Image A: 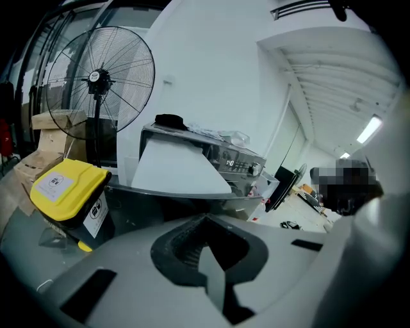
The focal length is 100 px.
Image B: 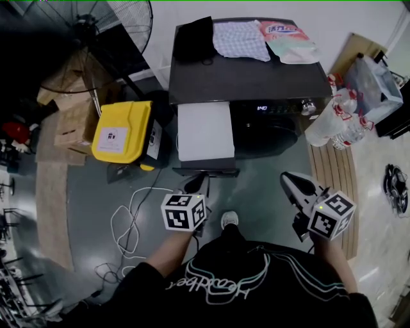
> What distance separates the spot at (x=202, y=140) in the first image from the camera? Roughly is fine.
32 cm
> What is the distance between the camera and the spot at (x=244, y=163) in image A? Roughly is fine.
41 cm
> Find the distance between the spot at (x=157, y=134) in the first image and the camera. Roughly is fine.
26 cm
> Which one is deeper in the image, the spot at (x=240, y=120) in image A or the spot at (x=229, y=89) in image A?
the spot at (x=240, y=120) in image A
